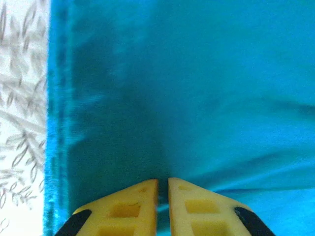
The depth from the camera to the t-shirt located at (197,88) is 86 millimeters.
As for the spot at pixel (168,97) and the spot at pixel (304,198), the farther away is the spot at pixel (304,198).
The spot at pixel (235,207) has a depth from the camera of 64 millimeters.
